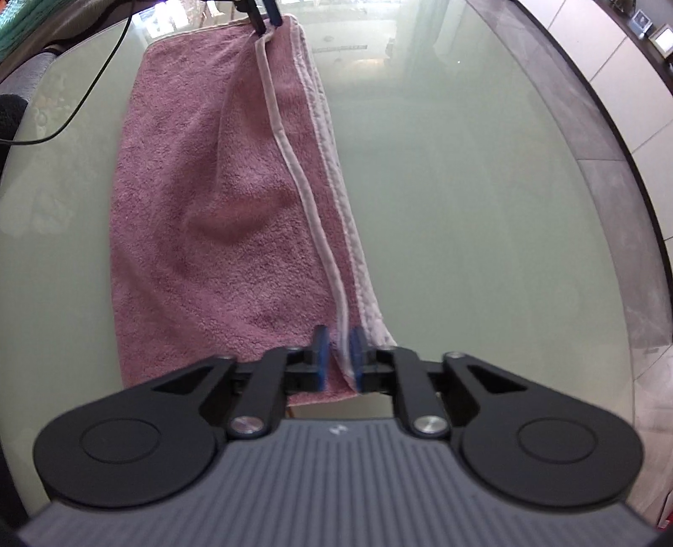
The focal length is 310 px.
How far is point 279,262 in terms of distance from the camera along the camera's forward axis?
143 millimetres

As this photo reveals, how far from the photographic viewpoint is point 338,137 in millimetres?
214

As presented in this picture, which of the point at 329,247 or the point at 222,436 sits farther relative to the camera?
the point at 329,247

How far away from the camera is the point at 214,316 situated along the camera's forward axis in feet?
0.451

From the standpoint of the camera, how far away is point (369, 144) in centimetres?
21.4

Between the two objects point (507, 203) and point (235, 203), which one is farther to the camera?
point (507, 203)

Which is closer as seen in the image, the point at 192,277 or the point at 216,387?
the point at 216,387

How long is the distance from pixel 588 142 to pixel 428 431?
146.4 cm

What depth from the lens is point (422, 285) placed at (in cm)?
19.2

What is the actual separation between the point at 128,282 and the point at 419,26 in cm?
35.0

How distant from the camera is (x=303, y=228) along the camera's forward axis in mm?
146

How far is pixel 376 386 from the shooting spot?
0.094 metres

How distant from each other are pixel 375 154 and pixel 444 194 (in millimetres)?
56

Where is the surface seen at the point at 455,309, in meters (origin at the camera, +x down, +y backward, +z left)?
(0.026, -0.189, -0.073)

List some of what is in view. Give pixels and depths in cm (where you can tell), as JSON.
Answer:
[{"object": "black cable", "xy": [94, 82]}, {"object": "teal cloth", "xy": [16, 21]}, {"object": "pink towel", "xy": [202, 189], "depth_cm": 15.7}, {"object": "round frosted-glass table", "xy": [462, 210]}]

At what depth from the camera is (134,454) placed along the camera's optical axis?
42 mm

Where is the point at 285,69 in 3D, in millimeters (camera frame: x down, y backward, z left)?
(-126, -169, 35)

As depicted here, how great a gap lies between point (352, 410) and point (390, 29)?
1.105 ft
